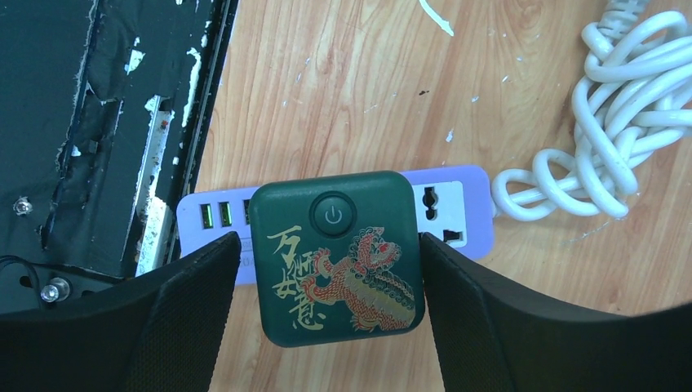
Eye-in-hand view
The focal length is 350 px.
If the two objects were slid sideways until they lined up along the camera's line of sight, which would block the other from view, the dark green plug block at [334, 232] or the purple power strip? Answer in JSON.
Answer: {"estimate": "the dark green plug block"}
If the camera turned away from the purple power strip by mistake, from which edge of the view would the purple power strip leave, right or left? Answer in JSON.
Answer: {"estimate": "left"}
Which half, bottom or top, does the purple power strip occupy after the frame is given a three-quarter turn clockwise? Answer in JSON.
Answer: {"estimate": "bottom"}
